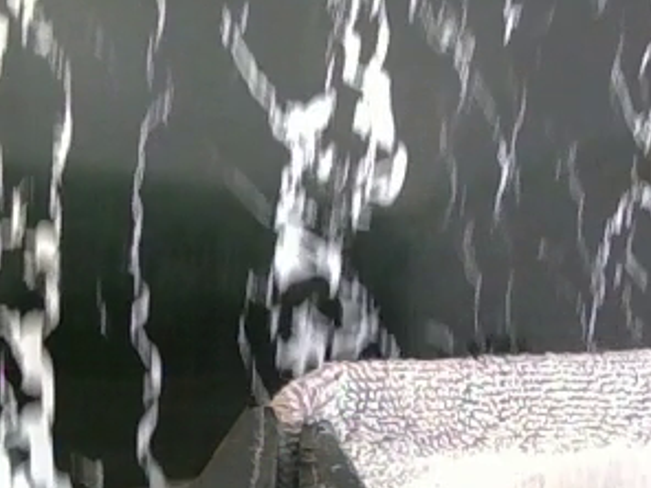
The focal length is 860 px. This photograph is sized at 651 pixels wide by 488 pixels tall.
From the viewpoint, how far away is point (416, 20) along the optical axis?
35.8cm

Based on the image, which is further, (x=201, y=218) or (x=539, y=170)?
(x=539, y=170)

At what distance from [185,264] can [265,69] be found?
80mm

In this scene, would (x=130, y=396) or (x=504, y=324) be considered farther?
(x=504, y=324)

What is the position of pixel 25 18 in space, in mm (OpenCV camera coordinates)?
(-97, -72, 281)

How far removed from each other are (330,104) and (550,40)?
0.121 meters

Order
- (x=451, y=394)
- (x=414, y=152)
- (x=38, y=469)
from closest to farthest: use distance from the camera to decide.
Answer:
1. (x=451, y=394)
2. (x=38, y=469)
3. (x=414, y=152)

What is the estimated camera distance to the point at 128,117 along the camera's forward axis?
0.292m

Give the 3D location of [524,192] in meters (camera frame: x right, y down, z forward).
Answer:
(0.085, -0.021, 0.372)

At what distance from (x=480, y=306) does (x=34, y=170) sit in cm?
18.1

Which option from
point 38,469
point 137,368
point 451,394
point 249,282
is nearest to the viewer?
point 451,394

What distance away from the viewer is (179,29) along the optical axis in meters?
0.306

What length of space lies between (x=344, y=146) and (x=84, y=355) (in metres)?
0.126

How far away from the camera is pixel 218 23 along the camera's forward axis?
1.032 feet

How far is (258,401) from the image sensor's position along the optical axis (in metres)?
0.298

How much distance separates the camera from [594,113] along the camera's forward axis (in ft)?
1.312

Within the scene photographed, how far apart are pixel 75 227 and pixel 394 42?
150 millimetres

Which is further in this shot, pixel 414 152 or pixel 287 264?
pixel 414 152

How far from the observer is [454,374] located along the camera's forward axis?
20.4cm

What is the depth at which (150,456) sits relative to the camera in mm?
276

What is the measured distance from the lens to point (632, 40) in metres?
0.419

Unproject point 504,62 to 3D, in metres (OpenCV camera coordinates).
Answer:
(0.076, -0.077, 0.378)

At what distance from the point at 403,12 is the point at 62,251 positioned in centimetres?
17.0
